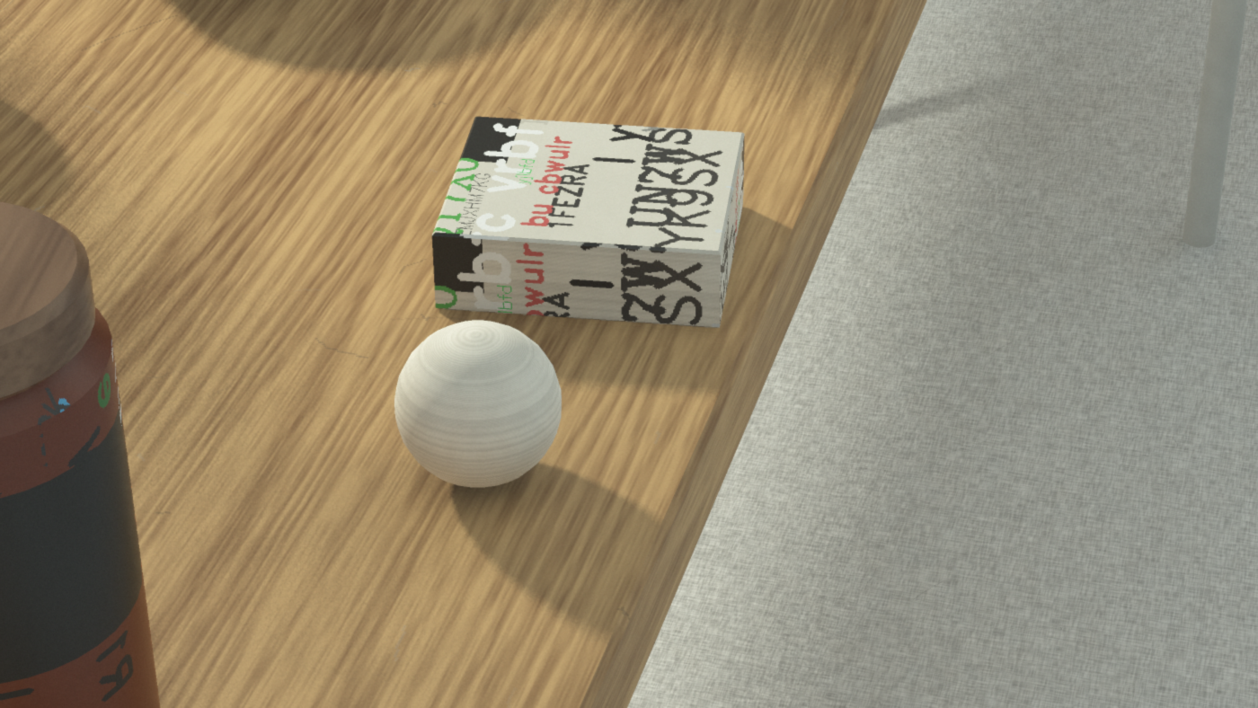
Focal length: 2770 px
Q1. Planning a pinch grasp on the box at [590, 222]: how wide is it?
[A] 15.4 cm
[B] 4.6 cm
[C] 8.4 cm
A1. [C]

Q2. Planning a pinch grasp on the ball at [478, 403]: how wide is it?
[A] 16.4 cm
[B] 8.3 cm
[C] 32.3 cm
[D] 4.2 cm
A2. [D]

